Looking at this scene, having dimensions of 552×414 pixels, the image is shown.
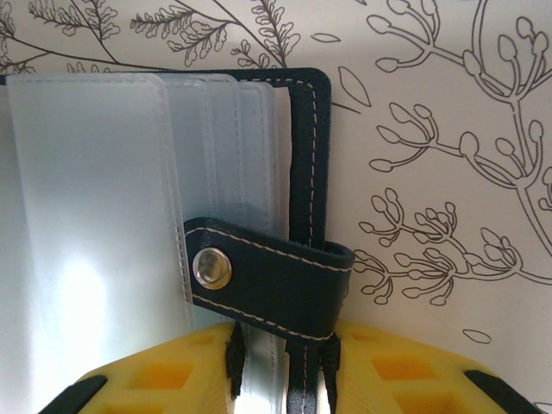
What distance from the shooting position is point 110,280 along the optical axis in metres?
0.084

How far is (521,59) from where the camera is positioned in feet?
0.235

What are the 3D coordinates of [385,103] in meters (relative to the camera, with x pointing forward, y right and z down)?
(0.079, 0.025, -0.024)

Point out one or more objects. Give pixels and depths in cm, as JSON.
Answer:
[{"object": "holder", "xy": [302, 164], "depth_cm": 8.0}]

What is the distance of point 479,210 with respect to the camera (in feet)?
0.259

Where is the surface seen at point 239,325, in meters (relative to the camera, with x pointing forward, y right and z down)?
(0.088, -0.010, 0.031)

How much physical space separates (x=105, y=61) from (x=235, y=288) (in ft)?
0.231

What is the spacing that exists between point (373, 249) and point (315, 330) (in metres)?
0.026

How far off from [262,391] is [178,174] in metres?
0.064

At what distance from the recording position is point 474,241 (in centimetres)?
8.0

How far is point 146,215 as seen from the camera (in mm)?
77

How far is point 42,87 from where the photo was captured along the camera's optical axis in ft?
0.270

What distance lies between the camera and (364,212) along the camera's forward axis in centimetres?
8.4

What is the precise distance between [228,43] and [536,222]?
0.278ft

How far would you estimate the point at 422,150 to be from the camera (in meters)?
0.079
